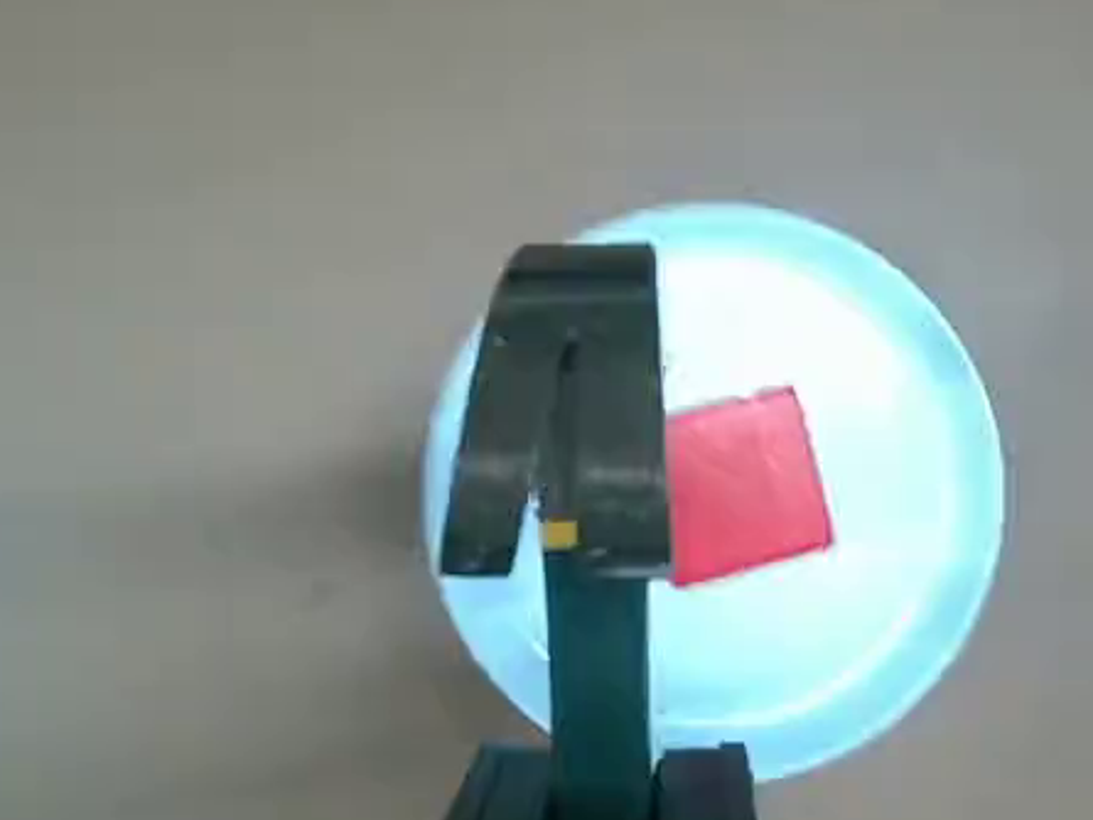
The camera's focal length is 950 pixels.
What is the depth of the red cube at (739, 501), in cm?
26.7
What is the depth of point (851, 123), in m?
0.317
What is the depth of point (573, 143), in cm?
31.0
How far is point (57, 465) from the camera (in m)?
0.303
